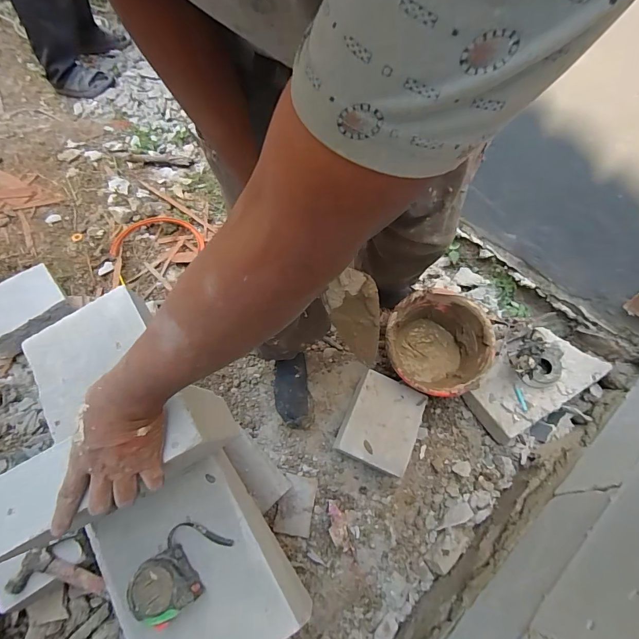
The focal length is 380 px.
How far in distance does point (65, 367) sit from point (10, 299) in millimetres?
586

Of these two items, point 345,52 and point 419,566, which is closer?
point 345,52

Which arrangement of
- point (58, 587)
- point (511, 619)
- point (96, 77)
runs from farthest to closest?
1. point (96, 77)
2. point (58, 587)
3. point (511, 619)

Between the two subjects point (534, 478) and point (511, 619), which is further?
point (534, 478)

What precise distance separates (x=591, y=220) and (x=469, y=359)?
404mm

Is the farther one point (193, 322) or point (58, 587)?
point (58, 587)

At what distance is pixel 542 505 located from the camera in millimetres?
769

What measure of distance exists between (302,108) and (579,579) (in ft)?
2.205

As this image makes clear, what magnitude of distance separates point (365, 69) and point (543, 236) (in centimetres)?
99.8

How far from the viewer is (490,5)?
4.51 inches

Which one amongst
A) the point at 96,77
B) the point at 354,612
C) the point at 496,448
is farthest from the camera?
the point at 96,77

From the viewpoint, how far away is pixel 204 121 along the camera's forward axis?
0.398 metres

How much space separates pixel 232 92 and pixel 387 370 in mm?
745

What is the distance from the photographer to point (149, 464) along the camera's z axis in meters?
0.360

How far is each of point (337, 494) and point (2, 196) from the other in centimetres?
141.5

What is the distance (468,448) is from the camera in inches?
38.12

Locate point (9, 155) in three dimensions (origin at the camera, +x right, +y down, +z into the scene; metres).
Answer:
(-1.118, -0.588, 1.348)

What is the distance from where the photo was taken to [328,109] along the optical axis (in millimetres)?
146

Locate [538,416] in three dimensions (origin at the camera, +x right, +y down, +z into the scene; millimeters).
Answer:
(511, 227, 896)

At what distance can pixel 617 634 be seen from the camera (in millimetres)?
402

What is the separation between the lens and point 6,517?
36.5 centimetres

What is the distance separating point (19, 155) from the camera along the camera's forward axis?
1.350 metres

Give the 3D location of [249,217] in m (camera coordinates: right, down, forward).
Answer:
(-0.039, -0.057, 0.212)
